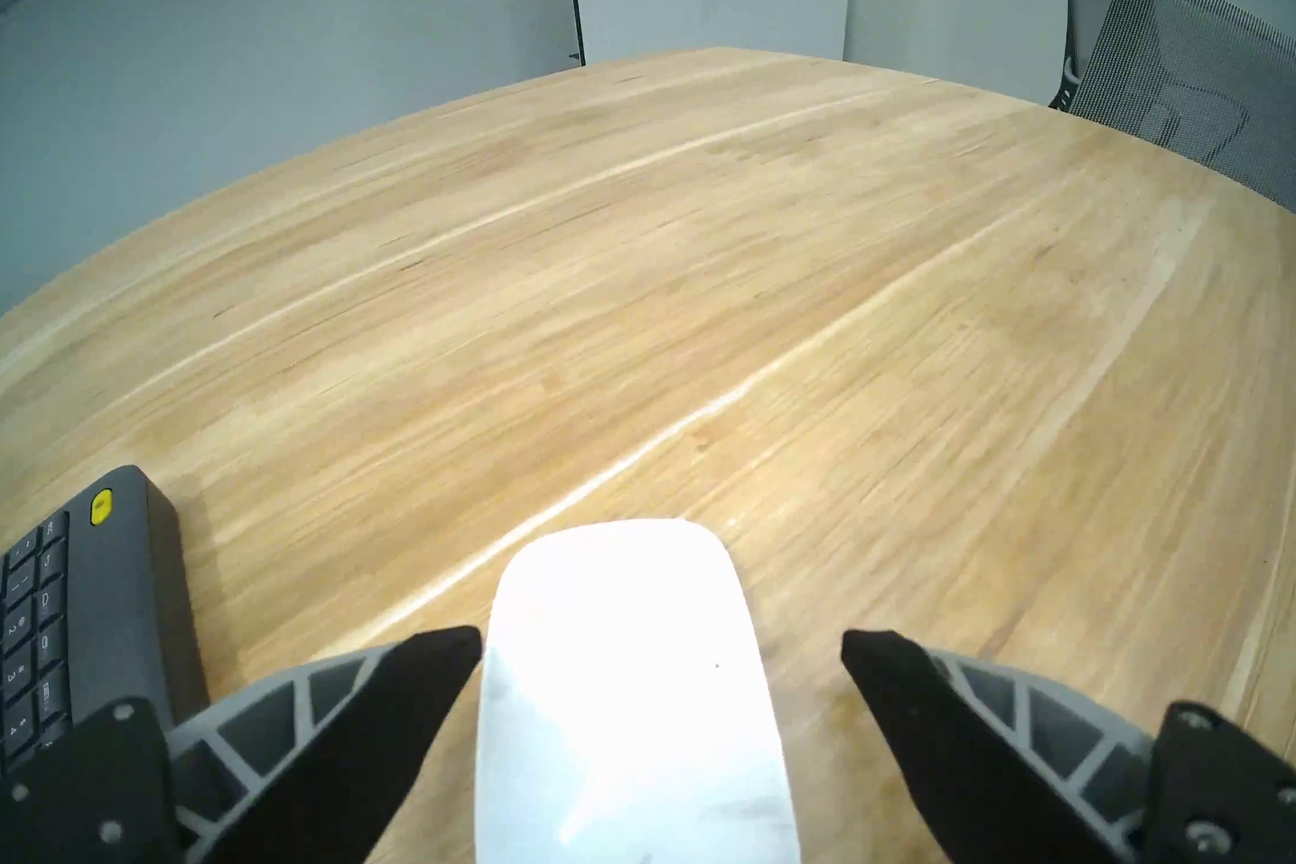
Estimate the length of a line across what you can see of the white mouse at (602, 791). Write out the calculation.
True size ≈ 5.6 cm
Edges: (475, 807), (785, 769)
Size in the image = √((785 - 475)² + (807 - 769)²) = 312 px
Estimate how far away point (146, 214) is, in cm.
125.0
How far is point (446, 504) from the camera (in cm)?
16.9
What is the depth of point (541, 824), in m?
0.10
